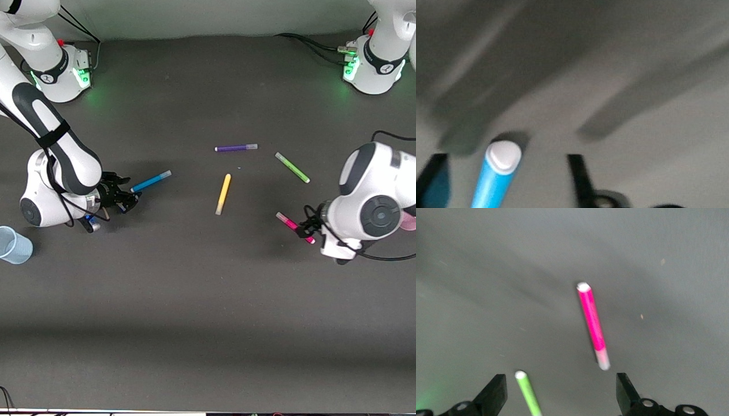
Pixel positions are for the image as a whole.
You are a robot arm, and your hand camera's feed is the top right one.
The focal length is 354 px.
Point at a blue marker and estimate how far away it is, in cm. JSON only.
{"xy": [490, 193], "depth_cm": 16.0}
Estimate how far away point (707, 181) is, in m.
0.223
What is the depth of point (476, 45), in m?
0.105
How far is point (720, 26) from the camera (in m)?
0.113
